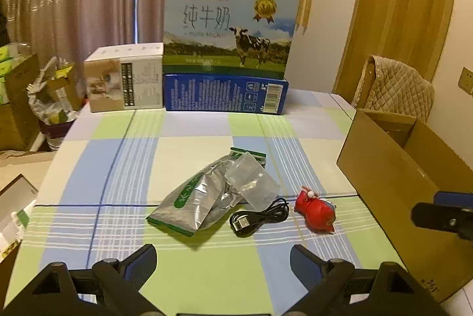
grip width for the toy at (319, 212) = 4 cm
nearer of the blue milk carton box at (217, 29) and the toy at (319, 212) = The toy
